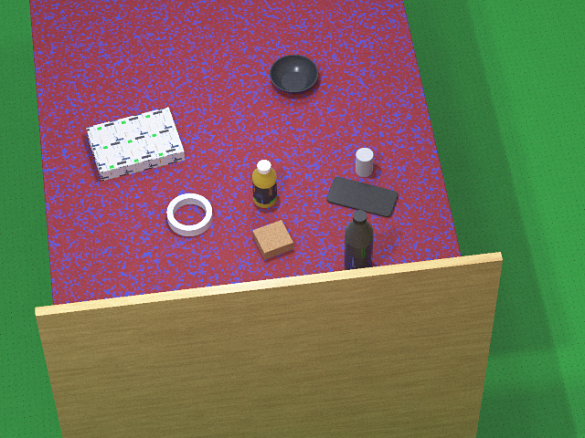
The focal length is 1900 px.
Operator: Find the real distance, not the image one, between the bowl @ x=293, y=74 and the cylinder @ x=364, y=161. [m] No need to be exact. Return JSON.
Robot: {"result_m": 0.3}
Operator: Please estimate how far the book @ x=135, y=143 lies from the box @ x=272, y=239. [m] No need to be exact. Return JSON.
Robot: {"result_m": 0.4}
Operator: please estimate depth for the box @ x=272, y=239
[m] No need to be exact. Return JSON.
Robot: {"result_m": 4.2}
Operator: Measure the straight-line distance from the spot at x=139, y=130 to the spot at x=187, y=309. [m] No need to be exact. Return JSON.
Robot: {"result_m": 0.7}
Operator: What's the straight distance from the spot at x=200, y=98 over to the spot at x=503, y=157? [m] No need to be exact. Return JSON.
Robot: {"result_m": 1.0}
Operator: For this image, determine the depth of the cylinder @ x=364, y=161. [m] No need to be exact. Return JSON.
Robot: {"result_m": 4.3}
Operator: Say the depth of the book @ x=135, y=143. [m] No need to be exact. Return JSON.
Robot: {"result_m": 4.4}
